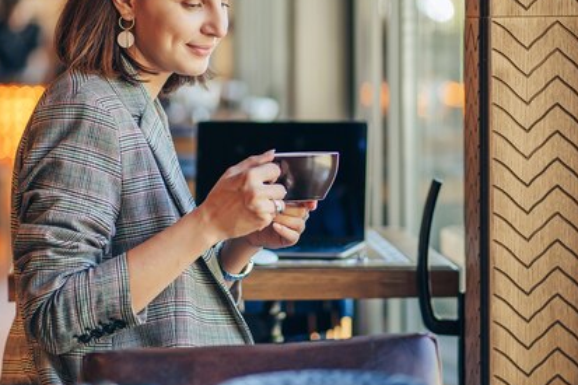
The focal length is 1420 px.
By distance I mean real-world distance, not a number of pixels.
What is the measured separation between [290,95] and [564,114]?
362 centimetres

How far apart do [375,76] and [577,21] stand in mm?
2660

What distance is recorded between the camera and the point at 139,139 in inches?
82.2

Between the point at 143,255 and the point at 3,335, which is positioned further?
the point at 3,335

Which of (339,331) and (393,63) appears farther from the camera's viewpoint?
(393,63)

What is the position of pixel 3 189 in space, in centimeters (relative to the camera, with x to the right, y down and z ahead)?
(-197, -2, 973)

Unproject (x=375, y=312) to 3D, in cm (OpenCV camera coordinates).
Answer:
(30, 42, 495)

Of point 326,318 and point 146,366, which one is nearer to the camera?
point 146,366

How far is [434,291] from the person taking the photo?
2.98 m

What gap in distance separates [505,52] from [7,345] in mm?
1026

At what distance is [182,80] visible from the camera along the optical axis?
7.72 feet

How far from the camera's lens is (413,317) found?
4.30 metres

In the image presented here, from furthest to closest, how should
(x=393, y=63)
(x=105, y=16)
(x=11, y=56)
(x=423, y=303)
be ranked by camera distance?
(x=11, y=56) → (x=393, y=63) → (x=423, y=303) → (x=105, y=16)

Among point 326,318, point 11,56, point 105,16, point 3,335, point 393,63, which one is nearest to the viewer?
point 105,16

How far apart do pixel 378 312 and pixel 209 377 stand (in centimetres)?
320

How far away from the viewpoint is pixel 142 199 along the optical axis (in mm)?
2070

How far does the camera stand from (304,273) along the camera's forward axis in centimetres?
299

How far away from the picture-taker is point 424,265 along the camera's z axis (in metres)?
2.85

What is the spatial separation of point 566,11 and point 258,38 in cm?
756

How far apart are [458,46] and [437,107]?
0.38 metres

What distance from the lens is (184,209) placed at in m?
2.13

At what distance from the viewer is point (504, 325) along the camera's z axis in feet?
8.54

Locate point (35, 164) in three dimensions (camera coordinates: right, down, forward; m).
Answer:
(-0.36, -0.04, 2.00)
